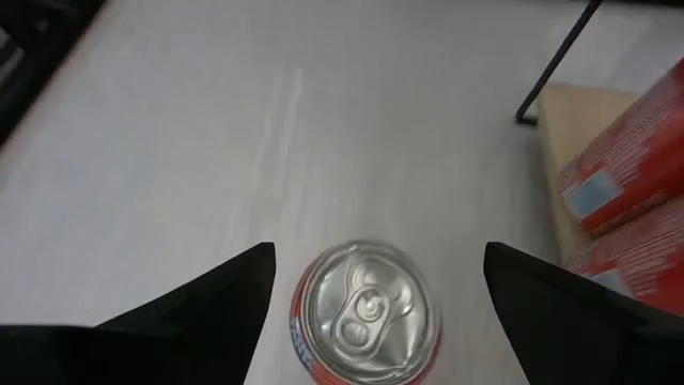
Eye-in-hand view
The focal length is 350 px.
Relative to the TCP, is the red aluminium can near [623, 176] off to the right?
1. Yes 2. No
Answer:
1
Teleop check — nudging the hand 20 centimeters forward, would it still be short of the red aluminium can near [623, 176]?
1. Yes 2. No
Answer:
2
